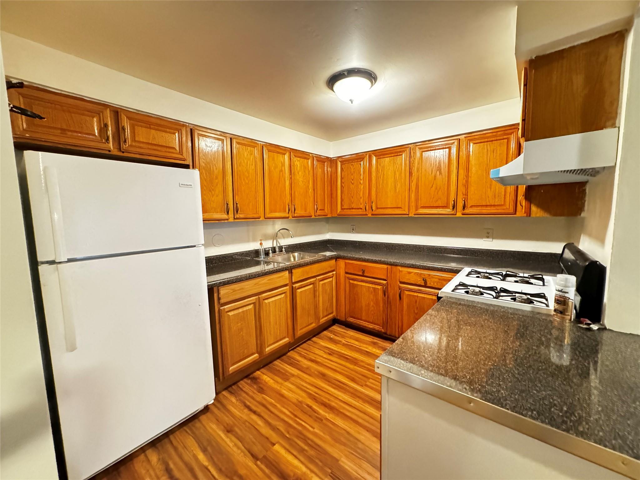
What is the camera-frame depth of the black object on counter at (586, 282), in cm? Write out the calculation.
Edges: (573, 243), (596, 322)
True size parallel to the image plane ≈ 35.2 cm
Size in pixels = √((596 − 573)² + (322 − 243)²) = 82 px
Focal length ≈ 250 px
Depth = focal length × true size / size in pixels = 250 × 35.2 / 82 = 107.3 cm
